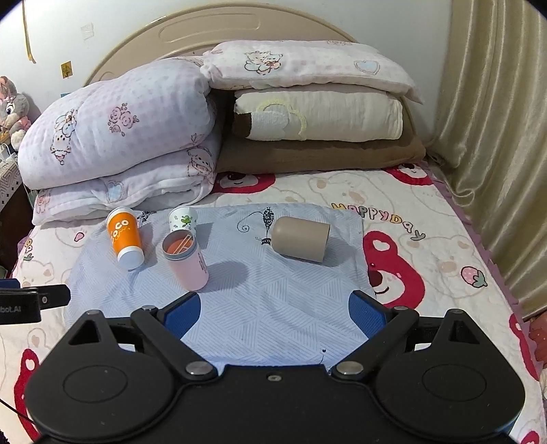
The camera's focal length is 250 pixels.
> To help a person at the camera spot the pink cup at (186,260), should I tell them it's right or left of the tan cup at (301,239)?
left
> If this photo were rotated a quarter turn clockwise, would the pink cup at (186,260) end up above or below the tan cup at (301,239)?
above
